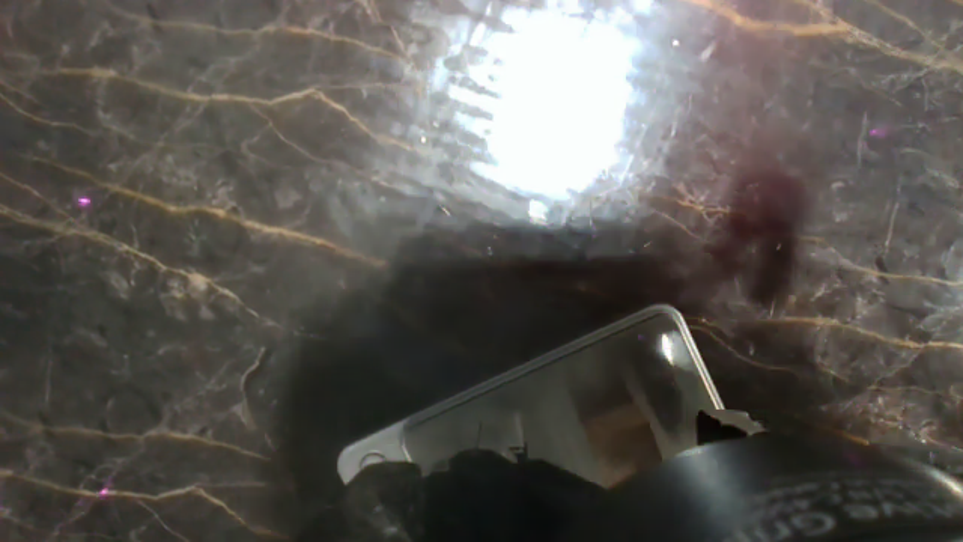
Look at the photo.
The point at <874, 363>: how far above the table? 0.0 cm.
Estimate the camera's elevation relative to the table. 23.2 cm.
